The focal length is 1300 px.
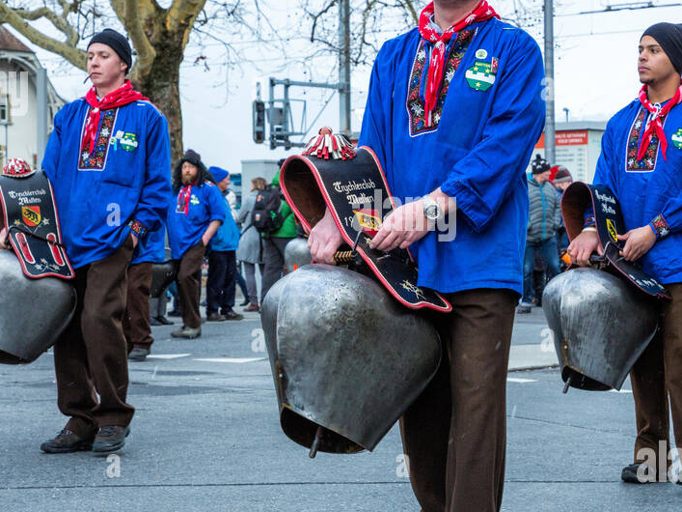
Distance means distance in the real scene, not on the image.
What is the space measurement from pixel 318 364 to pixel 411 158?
0.84 metres

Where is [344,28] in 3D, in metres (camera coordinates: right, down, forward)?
(0.07, -4.17, 23.93)

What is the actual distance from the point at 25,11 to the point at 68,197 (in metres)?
17.7

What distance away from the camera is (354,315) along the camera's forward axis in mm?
3607

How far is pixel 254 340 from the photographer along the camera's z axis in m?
14.0

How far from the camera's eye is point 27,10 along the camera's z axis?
23.7 m

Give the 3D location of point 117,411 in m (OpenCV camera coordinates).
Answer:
(-1.16, 0.81, 6.84)

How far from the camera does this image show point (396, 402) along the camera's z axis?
3761 millimetres

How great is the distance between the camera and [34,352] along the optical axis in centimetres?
643

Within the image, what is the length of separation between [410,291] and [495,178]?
0.43 metres

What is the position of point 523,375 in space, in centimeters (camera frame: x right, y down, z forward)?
(152, 99, 1078)

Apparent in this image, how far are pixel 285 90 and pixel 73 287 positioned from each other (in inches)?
940

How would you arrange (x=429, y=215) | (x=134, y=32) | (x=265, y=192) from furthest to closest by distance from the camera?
(x=134, y=32) > (x=265, y=192) > (x=429, y=215)

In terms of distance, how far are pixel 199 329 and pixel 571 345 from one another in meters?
9.90

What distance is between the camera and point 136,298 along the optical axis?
1238 centimetres

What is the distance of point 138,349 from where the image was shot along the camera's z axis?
41.0ft

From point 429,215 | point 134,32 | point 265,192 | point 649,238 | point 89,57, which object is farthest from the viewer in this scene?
point 134,32

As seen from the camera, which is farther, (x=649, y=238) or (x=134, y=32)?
(x=134, y=32)

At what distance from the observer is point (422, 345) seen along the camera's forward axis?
3.80 metres

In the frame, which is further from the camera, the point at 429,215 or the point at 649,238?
the point at 649,238

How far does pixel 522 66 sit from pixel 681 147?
2.14 m

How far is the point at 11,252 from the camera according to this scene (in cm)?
647

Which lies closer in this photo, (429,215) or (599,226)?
(429,215)
